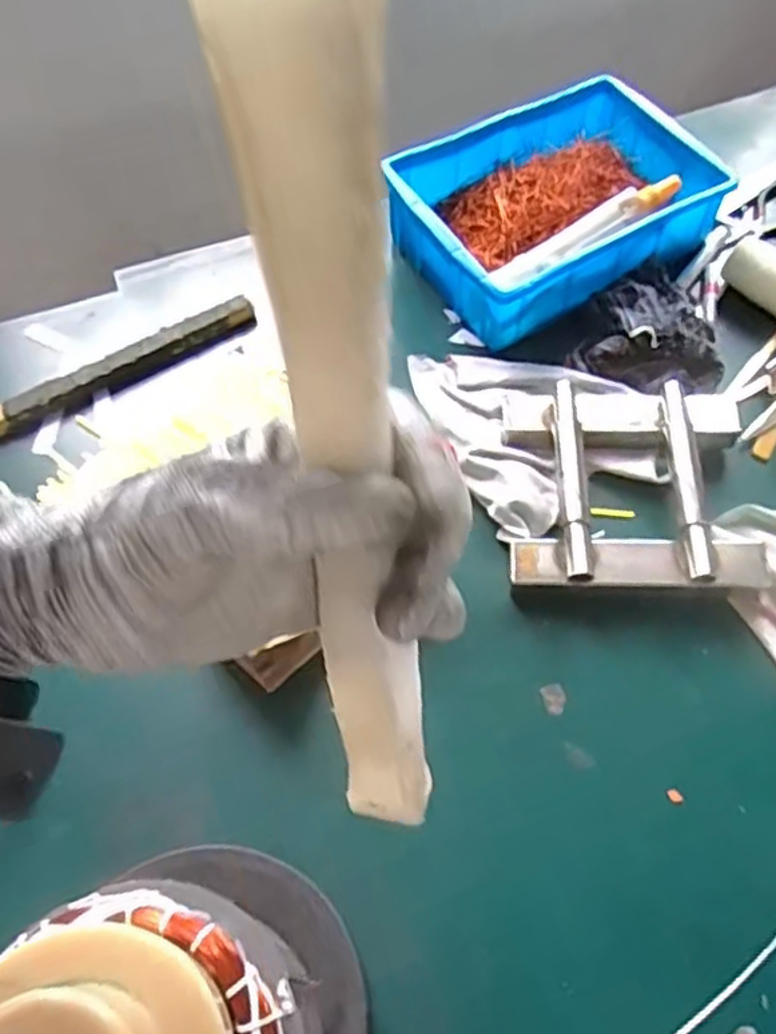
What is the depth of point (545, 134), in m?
0.754
